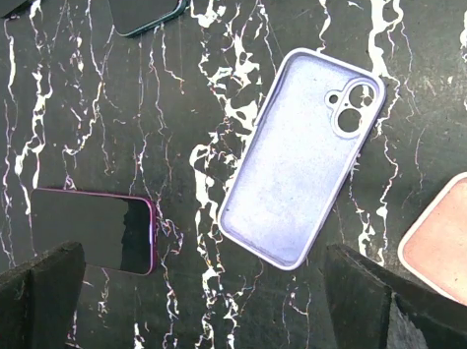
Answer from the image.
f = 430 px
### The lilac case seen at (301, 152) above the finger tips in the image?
Yes.

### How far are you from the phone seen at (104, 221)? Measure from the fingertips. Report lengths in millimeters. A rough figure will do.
The gap is 272 millimetres.

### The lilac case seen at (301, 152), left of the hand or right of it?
right

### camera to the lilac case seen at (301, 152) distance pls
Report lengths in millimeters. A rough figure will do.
Roughly 310 millimetres.

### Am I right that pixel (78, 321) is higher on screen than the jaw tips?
No.

